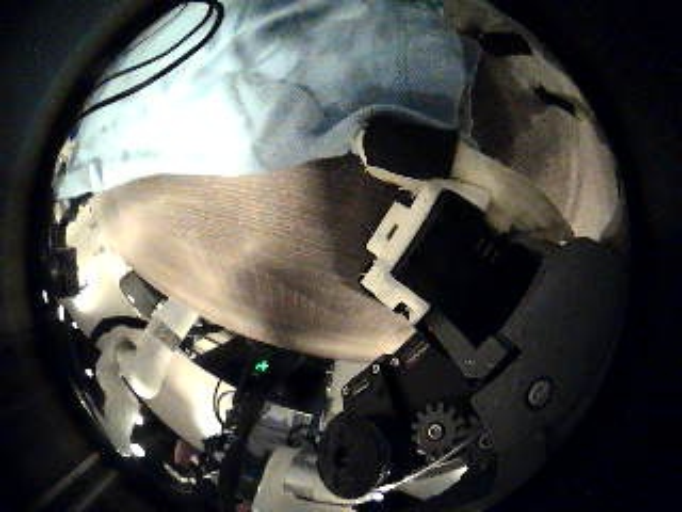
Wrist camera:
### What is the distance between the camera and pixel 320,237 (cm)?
7.5 cm

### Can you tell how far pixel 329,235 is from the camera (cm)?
7.3 cm

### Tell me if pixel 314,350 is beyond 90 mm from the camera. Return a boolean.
True

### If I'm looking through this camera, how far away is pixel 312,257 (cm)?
8.2 cm

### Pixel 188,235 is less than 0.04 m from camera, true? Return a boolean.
False

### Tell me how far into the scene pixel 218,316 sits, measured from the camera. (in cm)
16.7 cm

